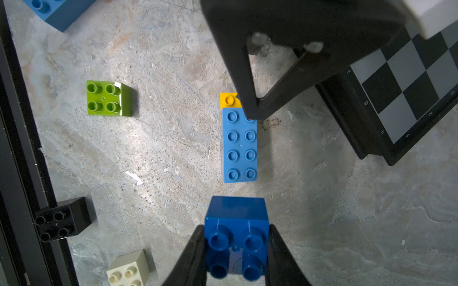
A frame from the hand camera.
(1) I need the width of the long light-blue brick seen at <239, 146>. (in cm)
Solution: 3.0cm
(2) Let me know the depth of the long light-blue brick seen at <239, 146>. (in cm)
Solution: 14.2cm
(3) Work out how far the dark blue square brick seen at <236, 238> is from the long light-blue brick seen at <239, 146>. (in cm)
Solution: 7.6cm
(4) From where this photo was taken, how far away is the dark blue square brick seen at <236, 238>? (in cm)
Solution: 7.8cm
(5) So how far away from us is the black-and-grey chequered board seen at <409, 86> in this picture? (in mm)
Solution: 191mm
